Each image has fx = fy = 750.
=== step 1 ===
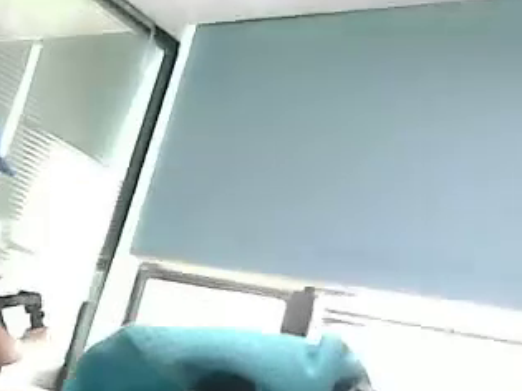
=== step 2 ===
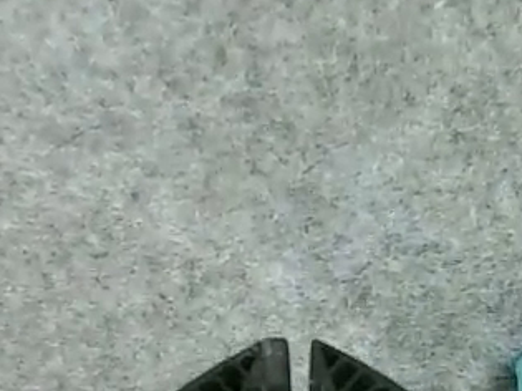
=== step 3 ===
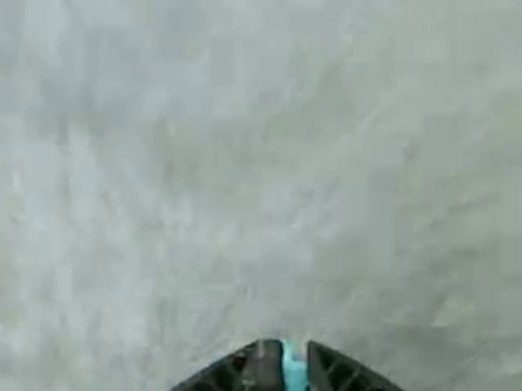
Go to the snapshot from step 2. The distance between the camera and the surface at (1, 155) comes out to 0.2m.
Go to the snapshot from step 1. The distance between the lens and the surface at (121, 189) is 3.0m.
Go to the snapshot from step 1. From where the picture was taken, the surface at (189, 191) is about 2.8m away.
